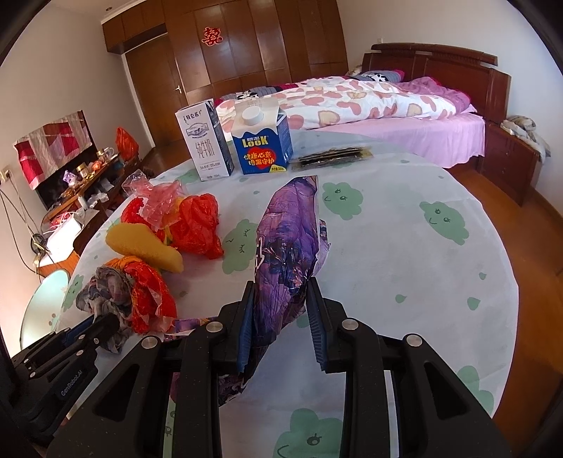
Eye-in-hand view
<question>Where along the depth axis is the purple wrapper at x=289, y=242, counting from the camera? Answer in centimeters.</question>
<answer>Depth: 11.5 cm.</answer>
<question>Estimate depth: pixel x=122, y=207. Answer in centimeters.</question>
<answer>It's about 34.2 cm away.</answer>
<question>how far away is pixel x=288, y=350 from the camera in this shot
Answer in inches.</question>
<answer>Its depth is about 5.1 in.</answer>
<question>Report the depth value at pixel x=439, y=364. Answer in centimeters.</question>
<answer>It's about 4.8 cm away.</answer>
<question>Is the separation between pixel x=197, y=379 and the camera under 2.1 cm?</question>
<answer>Nope</answer>
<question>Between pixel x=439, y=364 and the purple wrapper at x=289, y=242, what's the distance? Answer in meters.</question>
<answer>They're about 0.092 m apart.</answer>
